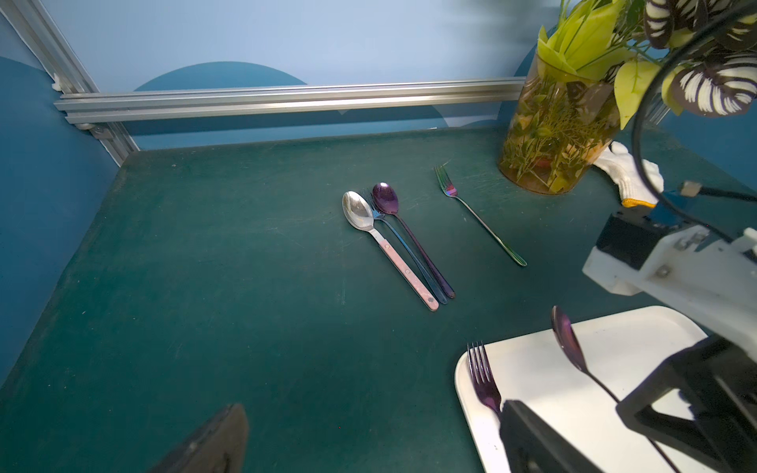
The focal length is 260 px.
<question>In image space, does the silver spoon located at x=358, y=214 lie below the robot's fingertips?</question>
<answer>No.</answer>
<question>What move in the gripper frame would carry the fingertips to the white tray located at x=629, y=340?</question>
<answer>Right: 29.3 cm / down: 13.3 cm / forward: 16.5 cm.</answer>
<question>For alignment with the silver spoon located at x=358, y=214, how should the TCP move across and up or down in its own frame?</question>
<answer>Left: 2.1 cm / down: 3.8 cm.</answer>
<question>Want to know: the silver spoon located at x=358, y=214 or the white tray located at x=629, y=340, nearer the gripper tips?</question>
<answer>silver spoon</answer>
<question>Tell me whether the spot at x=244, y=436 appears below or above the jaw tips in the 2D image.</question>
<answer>Below.</answer>
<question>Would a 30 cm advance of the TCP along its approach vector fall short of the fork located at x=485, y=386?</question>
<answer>No.</answer>
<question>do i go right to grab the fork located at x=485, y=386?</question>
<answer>Yes.</answer>
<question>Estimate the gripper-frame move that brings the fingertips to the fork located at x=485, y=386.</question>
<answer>Right: 11.1 cm / down: 14.3 cm / forward: 11.7 cm.</answer>
